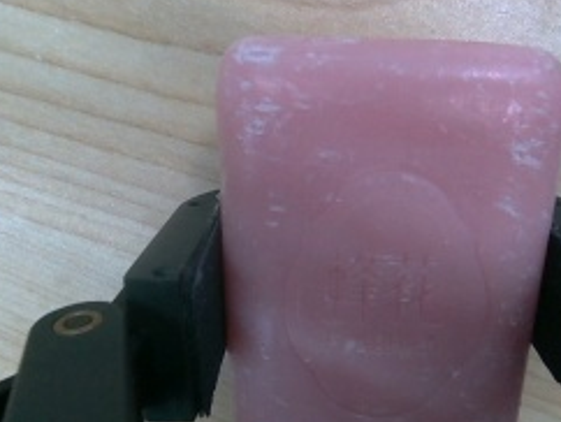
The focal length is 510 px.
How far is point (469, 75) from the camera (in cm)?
6.4
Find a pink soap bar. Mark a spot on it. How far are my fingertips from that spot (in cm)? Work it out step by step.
Where the fingertips would meet: pixel (384, 240), depth ≈ 11.2 cm
Pink soap bar: pixel (390, 137), depth ≈ 6.7 cm
Forward = object depth − fingertip depth = 6.7 − 11.2 = -4.5 cm
Right of the fingertips ≈ -0.3 cm
Down from the fingertips ≈ -1.6 cm
Distance = √(forward² + right² + down²) = √((-4.5)² + (-0.3)² + (-1.6)²) = 4.8 cm
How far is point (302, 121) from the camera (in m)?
0.066
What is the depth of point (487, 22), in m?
0.094
